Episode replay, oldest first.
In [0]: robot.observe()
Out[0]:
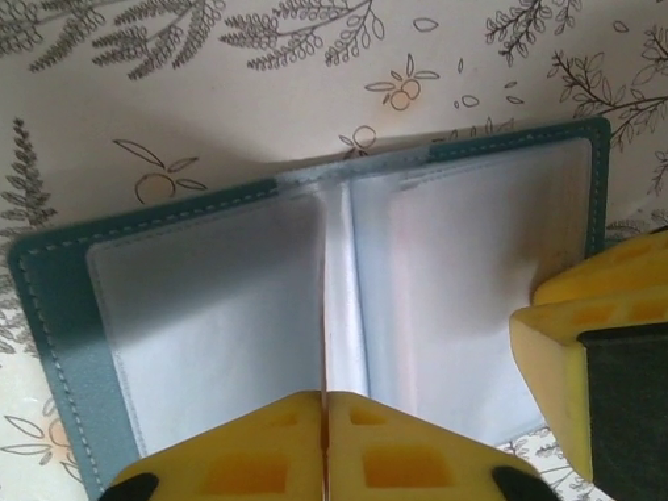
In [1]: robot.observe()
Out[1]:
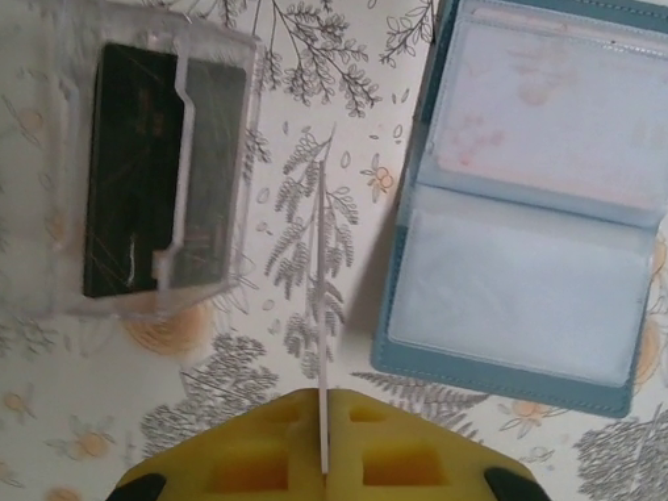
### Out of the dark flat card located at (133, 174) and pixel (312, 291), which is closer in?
The dark flat card located at (133, 174).

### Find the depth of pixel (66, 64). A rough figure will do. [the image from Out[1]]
8 inches.

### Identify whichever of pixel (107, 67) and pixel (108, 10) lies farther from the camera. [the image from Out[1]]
Pixel (108, 10).

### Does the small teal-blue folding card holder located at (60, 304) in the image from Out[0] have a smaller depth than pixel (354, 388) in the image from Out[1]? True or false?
True.

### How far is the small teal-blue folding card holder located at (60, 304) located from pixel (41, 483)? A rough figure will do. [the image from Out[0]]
2 inches.

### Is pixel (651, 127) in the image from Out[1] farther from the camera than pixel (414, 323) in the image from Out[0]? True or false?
True.

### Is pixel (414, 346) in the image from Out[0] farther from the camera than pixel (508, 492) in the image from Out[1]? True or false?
True.

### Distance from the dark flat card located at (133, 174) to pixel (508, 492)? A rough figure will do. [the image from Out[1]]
6 inches.

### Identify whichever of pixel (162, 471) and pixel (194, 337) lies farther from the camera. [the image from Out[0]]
Pixel (194, 337).

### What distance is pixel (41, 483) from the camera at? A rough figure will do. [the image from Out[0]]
5 inches.

